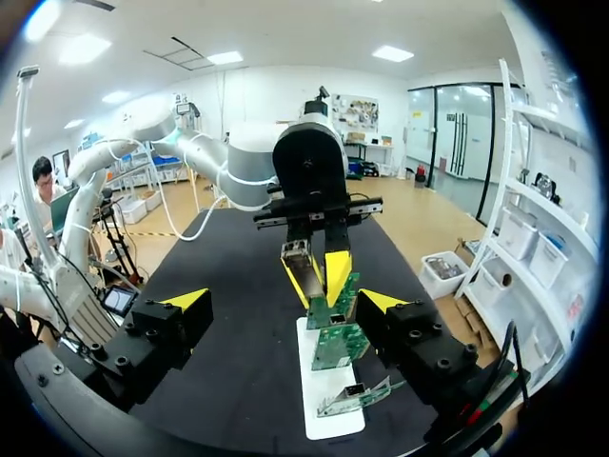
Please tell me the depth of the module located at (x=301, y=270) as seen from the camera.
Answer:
11.1 centimetres
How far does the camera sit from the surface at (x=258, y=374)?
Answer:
23.9 centimetres
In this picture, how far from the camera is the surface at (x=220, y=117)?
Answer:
350.9 centimetres
